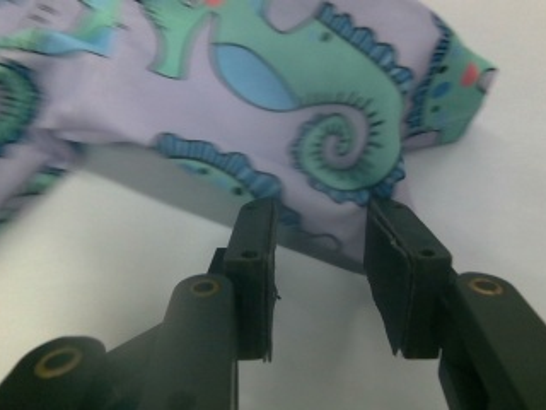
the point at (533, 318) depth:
5.9 centimeters
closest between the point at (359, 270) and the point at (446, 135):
the point at (359, 270)
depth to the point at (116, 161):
12.9 centimeters
